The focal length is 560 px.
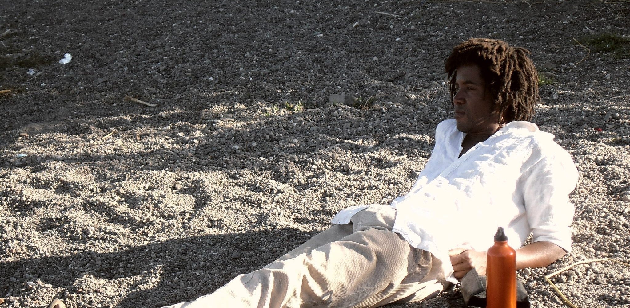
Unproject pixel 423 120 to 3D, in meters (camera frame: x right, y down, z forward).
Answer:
(0.87, -0.27, 4.55)

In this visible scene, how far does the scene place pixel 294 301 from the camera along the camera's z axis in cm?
217

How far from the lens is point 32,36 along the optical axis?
6.48 m

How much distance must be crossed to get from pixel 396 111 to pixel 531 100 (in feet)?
6.18

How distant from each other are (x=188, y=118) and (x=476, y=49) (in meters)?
2.79

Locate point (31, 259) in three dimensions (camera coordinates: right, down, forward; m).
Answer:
(-1.52, 0.57, 3.02)

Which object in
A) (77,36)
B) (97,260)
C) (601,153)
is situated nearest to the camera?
(97,260)

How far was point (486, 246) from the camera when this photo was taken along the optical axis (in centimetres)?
246

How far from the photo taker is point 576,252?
278 centimetres

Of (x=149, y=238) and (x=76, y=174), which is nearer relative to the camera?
(x=149, y=238)

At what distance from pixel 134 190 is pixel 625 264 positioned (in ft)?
9.30

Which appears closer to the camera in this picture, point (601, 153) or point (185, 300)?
point (185, 300)

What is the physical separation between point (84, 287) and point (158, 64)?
3.29 metres

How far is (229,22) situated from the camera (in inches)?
251

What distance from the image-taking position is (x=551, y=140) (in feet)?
8.38

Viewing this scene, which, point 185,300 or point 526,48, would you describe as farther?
point 526,48

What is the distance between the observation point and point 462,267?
238cm

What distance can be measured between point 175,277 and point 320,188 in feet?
3.90

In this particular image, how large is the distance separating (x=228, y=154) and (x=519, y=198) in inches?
92.9

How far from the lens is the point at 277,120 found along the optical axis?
15.4 ft

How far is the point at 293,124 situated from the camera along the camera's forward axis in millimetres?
4617

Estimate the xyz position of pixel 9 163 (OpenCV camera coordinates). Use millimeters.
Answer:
(-2267, 68, 4188)

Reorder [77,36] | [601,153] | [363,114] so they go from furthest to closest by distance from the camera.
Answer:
[77,36] > [363,114] > [601,153]
